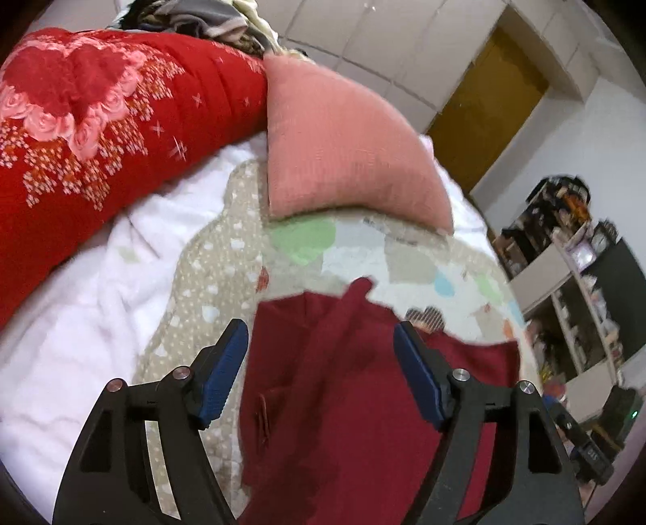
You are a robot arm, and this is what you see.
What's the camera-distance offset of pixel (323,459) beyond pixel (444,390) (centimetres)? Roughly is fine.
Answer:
8cm
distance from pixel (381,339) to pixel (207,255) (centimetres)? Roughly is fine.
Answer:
20cm
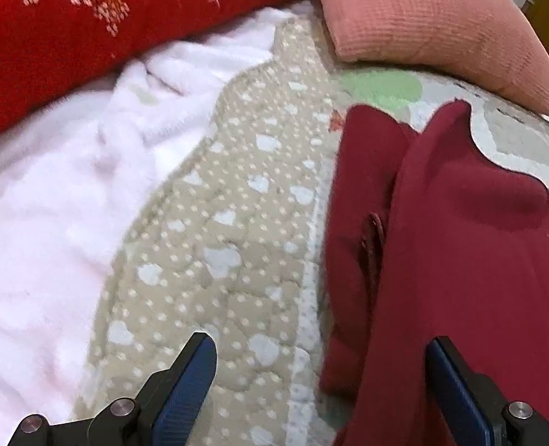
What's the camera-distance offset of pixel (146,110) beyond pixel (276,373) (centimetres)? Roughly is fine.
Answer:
10cm
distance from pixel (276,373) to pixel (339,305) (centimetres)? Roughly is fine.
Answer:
4cm
